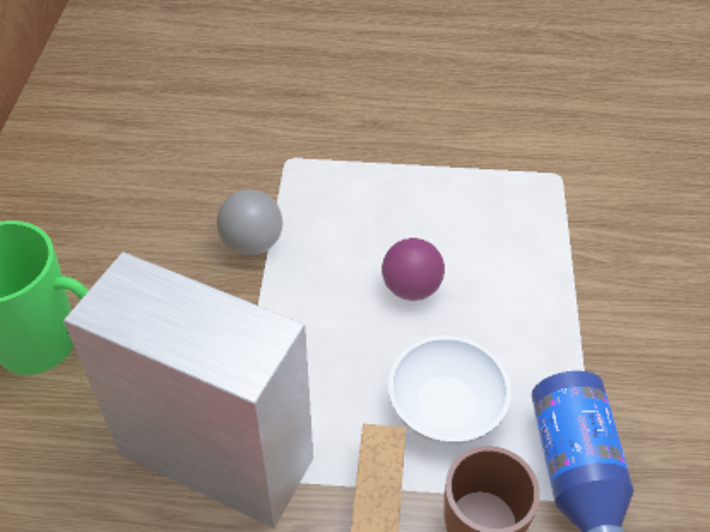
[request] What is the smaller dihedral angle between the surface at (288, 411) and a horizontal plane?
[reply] 90°
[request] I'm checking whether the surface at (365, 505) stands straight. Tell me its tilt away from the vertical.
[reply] 90°
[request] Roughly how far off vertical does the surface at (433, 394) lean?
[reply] 90°
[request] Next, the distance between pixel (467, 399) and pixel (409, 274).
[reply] 0.121 m
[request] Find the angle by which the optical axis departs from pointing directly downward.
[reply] 39°
